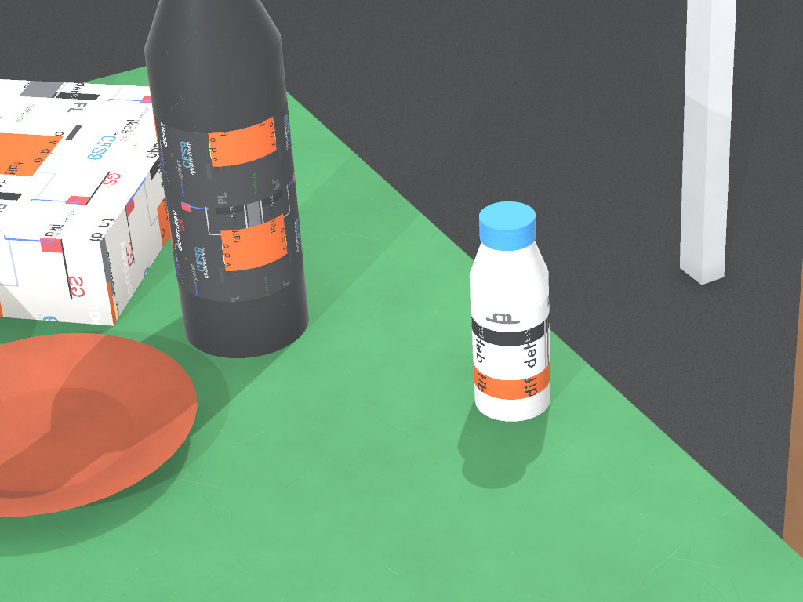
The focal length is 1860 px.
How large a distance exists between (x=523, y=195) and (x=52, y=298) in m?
1.967

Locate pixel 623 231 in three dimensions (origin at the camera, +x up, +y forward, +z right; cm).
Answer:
(11.0, 293.4, 35.0)

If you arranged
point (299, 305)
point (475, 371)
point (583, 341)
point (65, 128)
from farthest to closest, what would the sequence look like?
1. point (583, 341)
2. point (65, 128)
3. point (299, 305)
4. point (475, 371)

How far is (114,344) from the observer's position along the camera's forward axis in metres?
1.088

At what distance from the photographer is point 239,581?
3.052 feet

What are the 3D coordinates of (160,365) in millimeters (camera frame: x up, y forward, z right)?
(-37, 1067, -139)

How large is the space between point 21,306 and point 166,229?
11.9cm

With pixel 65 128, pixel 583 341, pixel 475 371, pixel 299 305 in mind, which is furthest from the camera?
pixel 583 341

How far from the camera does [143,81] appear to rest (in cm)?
142.3

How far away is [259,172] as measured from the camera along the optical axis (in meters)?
1.038

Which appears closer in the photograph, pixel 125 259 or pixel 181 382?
pixel 181 382

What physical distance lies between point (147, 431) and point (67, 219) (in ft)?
0.555

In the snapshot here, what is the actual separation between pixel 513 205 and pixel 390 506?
0.173m

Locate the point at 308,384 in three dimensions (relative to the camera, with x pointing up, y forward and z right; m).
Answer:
(-0.048, 1.071, -0.054)

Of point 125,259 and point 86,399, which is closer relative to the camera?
point 86,399

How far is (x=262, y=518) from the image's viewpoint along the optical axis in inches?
38.22

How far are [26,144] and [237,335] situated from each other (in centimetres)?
23.0

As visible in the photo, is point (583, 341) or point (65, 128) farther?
point (583, 341)

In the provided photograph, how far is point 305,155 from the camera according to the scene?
1.307 m

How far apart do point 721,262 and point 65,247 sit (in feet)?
5.920

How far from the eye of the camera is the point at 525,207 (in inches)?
38.95

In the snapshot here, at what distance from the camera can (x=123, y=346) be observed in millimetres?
1086

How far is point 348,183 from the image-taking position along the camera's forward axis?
127.0cm
